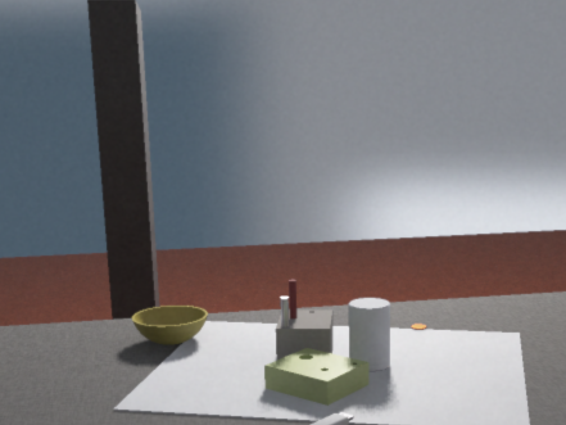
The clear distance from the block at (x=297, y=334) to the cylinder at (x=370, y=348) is 20 mm.
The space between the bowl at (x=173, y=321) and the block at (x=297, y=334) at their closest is 98 mm.
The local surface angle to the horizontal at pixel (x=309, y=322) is 1°.
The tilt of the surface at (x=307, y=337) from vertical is 0°.
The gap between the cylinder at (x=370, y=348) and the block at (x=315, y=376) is 29 mm.
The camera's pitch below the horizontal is 10°.
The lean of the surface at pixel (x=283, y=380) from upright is 0°.
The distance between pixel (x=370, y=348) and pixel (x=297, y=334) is 82 mm.
